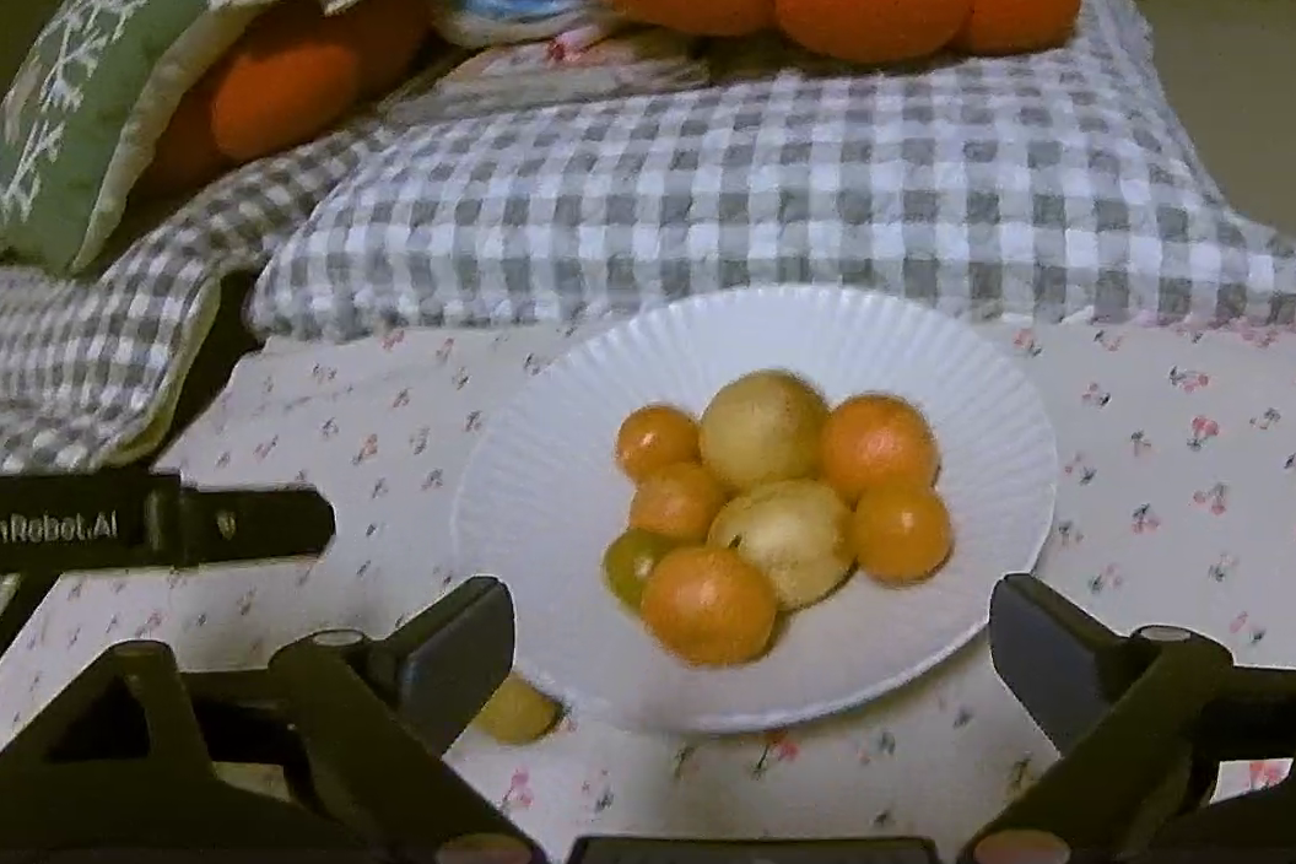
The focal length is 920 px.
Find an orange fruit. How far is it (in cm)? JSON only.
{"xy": [707, 604], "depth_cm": 25.5}
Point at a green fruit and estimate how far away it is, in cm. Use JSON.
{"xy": [632, 554], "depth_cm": 29.1}
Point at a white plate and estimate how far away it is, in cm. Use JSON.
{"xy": [544, 493], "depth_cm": 33.9}
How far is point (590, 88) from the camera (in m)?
0.585
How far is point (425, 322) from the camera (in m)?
0.506
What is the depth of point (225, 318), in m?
0.523
